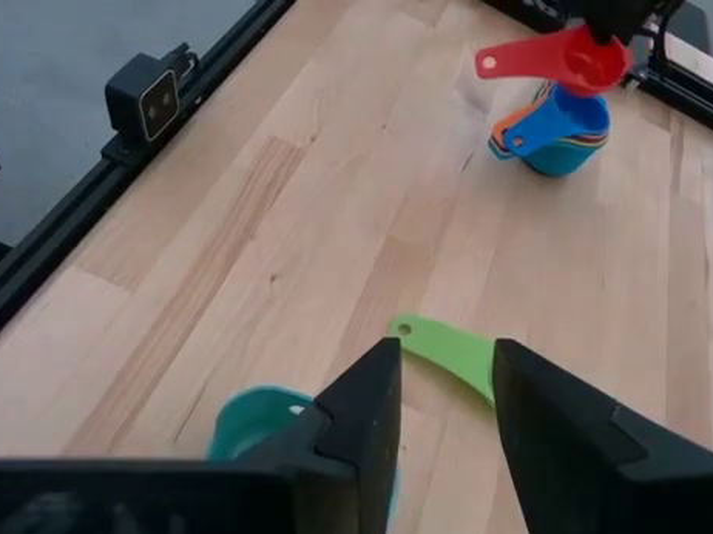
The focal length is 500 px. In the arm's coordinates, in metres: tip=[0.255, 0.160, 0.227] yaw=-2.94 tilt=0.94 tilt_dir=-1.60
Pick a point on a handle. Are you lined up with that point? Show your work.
Handle: at (499, 62)
Where the gripper would land if lowered vertically: (291, 499)
Offset right in the image: about 0.136 m
Offset up in the image: about 0.365 m
Image right, in the arm's axes = (cos(yaw), sin(yaw)) = (cos(-2.94), sin(-2.94)) = (-0.980, -0.200)
Image up, in the arm's axes = (-sin(yaw), cos(yaw)) = (0.200, -0.980)
Move = offset right * image right + offset up * image up = 0.136 * (-0.980, -0.200) + 0.365 * (0.200, -0.980) = (-0.060, -0.385) m
New position = tip + move = (0.255, 0.160) + (-0.060, -0.385) = (0.195, -0.225) m
Distance to move = sqrt((-0.060)^2 + (-0.385)^2) = 0.390 m
Lined up (within 0.02 m)? 0.390 >= 0.02, so no
